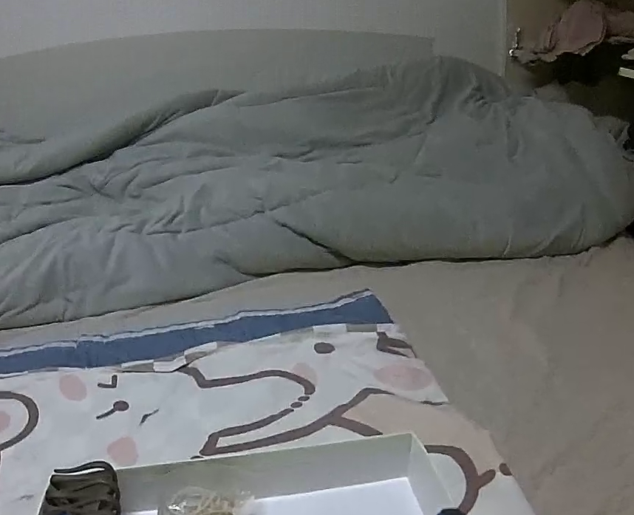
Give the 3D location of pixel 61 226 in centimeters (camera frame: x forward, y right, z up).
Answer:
(83.5, -41.2, 6.5)

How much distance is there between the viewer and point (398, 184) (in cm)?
96.8

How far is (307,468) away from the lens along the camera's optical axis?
1.432 ft

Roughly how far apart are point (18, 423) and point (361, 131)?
850 mm

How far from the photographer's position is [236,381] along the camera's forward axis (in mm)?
587

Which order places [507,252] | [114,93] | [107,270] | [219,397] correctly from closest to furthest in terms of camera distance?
1. [219,397]
2. [107,270]
3. [507,252]
4. [114,93]

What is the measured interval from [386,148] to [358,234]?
0.876 ft

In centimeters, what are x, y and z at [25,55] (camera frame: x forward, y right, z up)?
(110.3, -65.2, 51.2)

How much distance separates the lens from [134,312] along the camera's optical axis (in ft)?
2.559

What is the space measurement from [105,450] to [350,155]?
0.742m

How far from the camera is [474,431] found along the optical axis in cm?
47.3

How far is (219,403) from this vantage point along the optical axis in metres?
0.555

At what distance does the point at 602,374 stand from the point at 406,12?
106.3cm

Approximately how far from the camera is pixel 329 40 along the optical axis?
130.0cm

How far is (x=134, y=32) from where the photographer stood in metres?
1.174

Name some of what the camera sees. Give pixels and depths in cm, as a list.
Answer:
- rumpled grey duvet (172, 197): 89.6 cm

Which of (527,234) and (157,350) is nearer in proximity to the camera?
(157,350)

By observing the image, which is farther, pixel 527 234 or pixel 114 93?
pixel 114 93
